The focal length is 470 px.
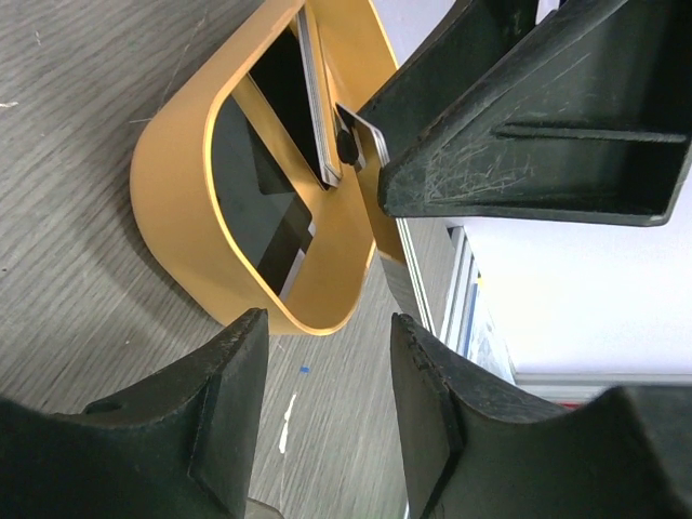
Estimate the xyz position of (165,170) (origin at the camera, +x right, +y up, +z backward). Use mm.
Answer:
(-53, 26, -137)

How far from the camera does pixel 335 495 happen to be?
0.812ft

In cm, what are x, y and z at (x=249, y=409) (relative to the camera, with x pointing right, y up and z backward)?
(-2.4, -3.7, -11.4)

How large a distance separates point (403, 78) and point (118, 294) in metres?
0.13

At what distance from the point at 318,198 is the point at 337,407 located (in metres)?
0.12

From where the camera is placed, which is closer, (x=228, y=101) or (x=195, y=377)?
(x=195, y=377)

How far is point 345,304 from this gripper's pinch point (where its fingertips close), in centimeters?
4.8

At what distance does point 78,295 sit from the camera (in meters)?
0.14

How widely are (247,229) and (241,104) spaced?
0.186 ft

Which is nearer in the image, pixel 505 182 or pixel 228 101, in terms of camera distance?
pixel 505 182

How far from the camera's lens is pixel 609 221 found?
0.435 feet

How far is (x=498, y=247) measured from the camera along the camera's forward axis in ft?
1.73

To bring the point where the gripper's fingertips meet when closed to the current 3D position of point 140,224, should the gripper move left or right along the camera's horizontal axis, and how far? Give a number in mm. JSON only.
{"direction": "left", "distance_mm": 59}

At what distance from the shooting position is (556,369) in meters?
0.65

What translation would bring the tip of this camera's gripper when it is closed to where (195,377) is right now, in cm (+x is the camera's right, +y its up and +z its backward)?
(-2.2, -0.3, 6.3)

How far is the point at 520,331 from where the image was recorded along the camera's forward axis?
2.025ft

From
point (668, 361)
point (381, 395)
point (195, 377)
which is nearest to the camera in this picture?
point (195, 377)

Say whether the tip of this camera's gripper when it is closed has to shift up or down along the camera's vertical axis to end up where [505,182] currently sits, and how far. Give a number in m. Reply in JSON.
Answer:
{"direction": "up", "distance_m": 0.040}

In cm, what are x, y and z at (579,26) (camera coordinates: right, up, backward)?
(5.6, 5.6, -11.4)

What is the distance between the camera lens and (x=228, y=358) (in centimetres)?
9.8

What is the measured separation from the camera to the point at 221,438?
3.36 inches

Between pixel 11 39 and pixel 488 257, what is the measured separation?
492 millimetres

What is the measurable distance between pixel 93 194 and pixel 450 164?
0.364 ft

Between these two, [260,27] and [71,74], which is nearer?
[71,74]

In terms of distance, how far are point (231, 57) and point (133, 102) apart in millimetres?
39

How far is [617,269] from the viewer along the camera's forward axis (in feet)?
1.65

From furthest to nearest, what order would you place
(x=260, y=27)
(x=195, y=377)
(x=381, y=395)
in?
(x=381, y=395) → (x=260, y=27) → (x=195, y=377)
